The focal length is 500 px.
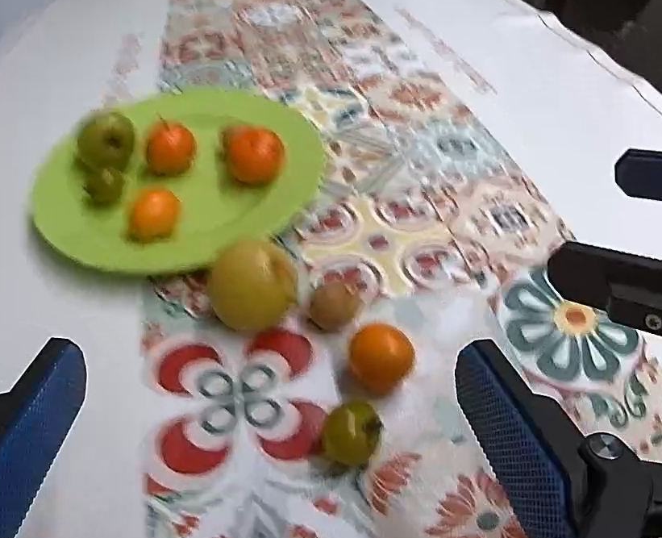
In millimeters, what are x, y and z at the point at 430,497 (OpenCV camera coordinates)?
(48, 106, 210)

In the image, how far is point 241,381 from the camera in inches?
9.86

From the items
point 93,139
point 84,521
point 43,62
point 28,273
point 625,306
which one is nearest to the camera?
point 625,306

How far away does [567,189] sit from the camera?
36.6 centimetres

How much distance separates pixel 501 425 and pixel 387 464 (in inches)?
5.48

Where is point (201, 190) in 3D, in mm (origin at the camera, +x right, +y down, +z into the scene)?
(-93, -56, 346)

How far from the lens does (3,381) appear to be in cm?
23.5

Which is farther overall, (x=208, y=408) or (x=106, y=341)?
(x=106, y=341)

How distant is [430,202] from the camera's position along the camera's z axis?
0.350 m

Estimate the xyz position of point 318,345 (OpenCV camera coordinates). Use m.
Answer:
(-0.006, 0.041, 0.267)

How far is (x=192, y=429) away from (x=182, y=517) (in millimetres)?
46

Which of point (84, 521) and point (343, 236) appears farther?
point (343, 236)

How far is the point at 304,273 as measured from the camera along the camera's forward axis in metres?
0.302

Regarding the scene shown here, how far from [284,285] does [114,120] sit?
7.92 inches

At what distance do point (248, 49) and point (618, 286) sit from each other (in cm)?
52.2

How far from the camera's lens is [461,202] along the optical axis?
1.149 feet

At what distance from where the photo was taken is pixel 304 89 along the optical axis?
1.524 ft

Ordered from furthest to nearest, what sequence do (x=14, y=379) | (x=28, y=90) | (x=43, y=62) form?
1. (x=43, y=62)
2. (x=28, y=90)
3. (x=14, y=379)

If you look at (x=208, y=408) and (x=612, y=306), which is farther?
(x=208, y=408)

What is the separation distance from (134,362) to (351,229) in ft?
0.532

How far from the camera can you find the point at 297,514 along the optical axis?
20.4 centimetres

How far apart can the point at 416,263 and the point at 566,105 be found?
30.0 cm

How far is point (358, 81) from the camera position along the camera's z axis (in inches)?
18.92
